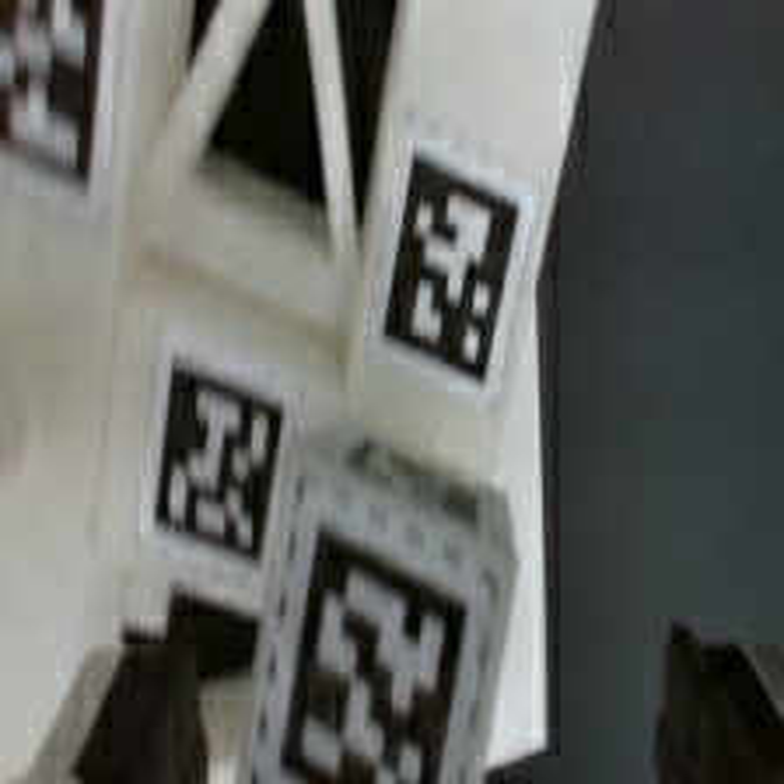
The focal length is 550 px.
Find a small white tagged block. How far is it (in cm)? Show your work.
Pixel: (379, 649)
Edges: (268, 603), (503, 642)
Apparent size = sqrt((503 - 268)^2 + (642 - 603)^2) = 238 px
Real size ≈ 3.3 cm
Distance = focal length * real size / apparent size = 550 * 3.3 / 238 = 7.6 cm
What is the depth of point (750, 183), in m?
0.202
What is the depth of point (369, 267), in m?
0.102
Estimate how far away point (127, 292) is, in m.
0.101
